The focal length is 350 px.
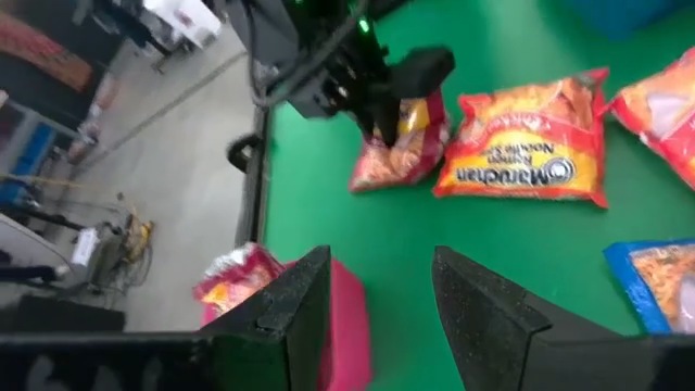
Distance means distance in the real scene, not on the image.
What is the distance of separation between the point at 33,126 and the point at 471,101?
17.296 feet

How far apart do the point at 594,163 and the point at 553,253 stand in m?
0.079

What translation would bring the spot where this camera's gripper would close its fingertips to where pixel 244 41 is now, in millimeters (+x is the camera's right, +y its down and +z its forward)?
(-92, -140, 160)

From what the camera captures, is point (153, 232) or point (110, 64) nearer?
point (153, 232)

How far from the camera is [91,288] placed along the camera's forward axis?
2.583 meters

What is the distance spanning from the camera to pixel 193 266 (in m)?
2.111

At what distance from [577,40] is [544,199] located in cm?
18.1

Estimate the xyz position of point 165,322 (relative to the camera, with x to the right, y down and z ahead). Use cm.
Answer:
(-107.3, 71.4, 202.3)

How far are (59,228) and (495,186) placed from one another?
4306 mm

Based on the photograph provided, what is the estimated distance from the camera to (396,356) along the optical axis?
323mm

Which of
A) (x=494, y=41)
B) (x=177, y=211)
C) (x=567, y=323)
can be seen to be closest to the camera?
(x=567, y=323)

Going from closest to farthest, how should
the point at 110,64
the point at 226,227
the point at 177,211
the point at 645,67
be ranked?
the point at 645,67 < the point at 226,227 < the point at 177,211 < the point at 110,64

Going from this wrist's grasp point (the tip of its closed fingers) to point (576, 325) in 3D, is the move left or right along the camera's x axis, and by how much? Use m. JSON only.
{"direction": "right", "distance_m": 0.029}

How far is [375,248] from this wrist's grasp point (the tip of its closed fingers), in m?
0.282

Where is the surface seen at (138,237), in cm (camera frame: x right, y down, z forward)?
(-161.5, 29.3, 265.7)

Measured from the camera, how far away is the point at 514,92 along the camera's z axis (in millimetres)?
324

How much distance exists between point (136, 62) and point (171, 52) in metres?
1.428

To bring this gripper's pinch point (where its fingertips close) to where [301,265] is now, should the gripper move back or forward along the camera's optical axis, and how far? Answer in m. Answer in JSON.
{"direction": "back", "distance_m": 0.020}

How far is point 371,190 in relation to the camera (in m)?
0.428

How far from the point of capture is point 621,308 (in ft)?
0.807

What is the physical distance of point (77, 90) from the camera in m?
4.785

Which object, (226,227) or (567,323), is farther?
(226,227)

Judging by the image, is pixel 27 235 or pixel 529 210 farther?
pixel 27 235

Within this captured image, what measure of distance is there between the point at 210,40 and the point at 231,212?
2.466 meters

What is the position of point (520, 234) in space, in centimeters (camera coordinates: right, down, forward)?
(14.9, 3.1, 30.7)

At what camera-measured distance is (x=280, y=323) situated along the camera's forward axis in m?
0.061

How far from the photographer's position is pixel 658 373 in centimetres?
3.7
